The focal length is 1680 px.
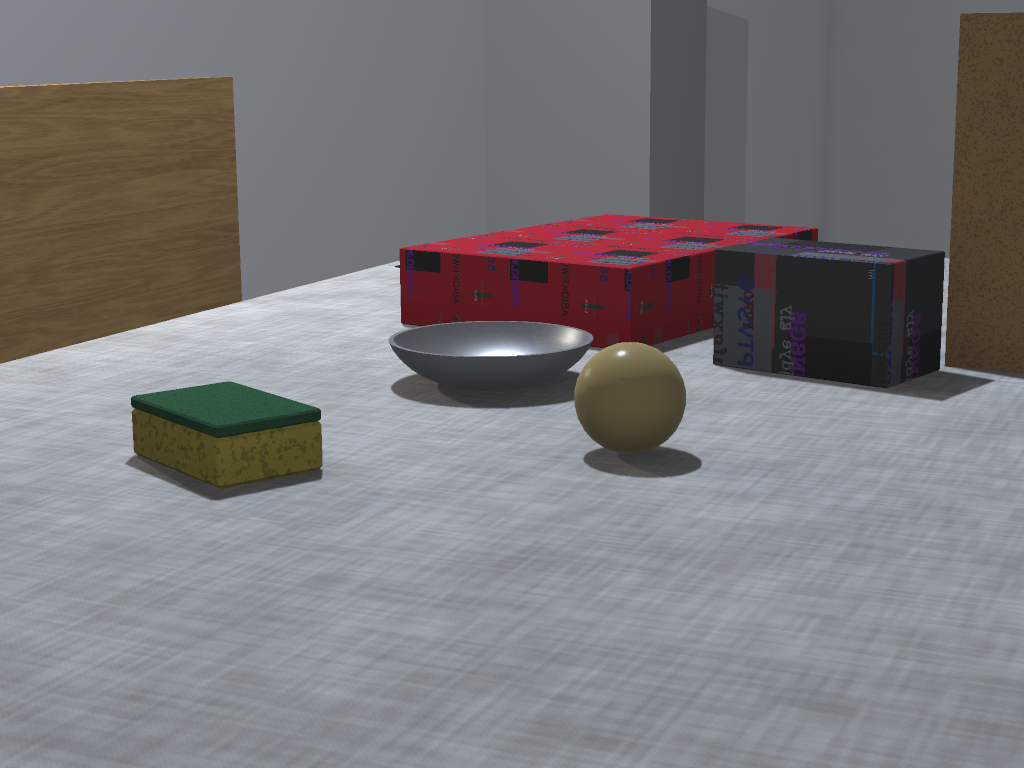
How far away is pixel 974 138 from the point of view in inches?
40.89

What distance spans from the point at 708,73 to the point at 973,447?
4.441 meters

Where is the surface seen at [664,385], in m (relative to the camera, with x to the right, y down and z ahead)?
(0.075, 0.001, 0.832)

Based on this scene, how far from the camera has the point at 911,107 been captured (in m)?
5.235

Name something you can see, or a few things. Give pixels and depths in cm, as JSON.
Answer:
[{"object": "bowl", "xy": [491, 344], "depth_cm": 108.5}, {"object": "box", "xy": [580, 275], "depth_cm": 114.6}]

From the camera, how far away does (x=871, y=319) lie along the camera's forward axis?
1.007m

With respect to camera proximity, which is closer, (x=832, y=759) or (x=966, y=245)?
(x=832, y=759)

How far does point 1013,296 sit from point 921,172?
4.342 m

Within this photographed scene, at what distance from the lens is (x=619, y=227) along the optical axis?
1.355 meters

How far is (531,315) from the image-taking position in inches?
46.32

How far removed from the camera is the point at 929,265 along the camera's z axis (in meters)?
1.031

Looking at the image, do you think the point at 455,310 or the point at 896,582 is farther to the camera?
the point at 455,310

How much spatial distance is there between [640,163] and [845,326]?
2.923 m

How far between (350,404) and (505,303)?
238mm

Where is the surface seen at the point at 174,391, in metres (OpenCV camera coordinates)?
(-0.174, 0.004, 0.868)

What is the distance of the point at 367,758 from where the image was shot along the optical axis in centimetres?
49.9

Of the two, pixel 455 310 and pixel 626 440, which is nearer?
pixel 626 440

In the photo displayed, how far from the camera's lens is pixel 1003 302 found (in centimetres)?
104.9
